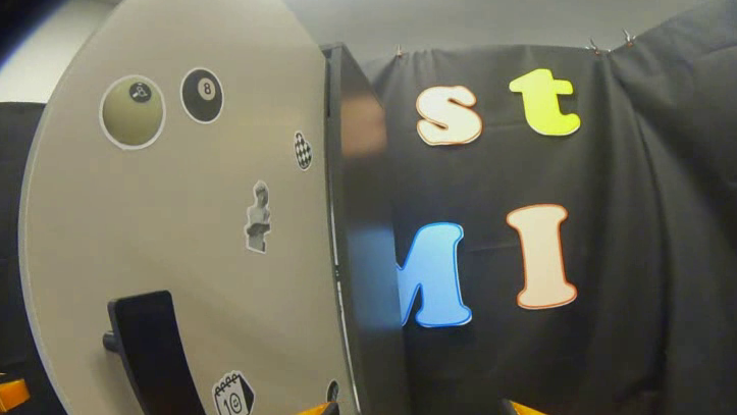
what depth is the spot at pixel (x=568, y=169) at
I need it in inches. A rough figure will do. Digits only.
31

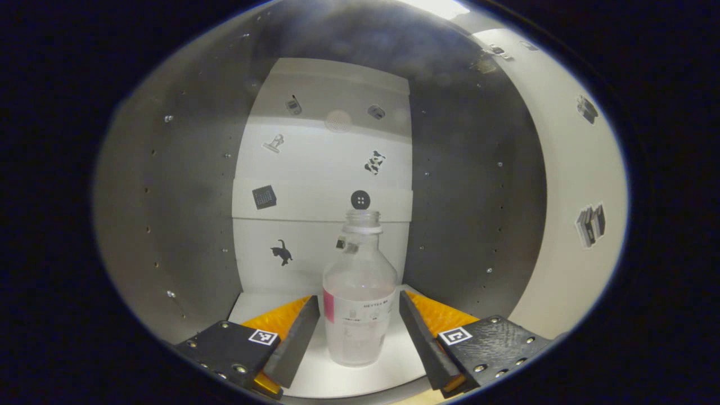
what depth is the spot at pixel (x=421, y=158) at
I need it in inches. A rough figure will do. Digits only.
14

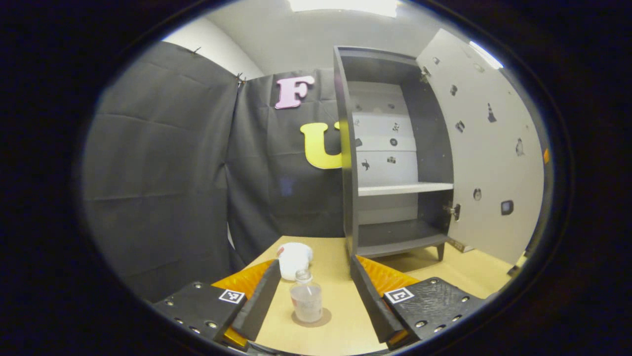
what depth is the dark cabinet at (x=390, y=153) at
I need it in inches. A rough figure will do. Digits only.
27

